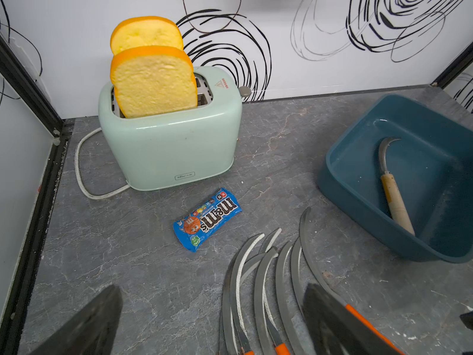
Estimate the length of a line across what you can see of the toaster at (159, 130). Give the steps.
Real size ≈ 20.6 cm
Edges: (106, 140), (241, 117)
Size in the image = √((241 - 106)² + (140 - 117)²) = 137 px
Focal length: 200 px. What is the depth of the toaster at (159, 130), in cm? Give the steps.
Distance from the camera = focal length × real size / size in the image = 200 × 20.6 / 137 = 30.1 cm
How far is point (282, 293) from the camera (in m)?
0.318
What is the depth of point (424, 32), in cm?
52.8
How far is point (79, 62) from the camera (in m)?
0.443
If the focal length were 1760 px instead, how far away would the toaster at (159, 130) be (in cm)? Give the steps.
Distance from the camera = focal length × real size / size in the image = 1760 × 20.6 / 137 = 264.6 cm
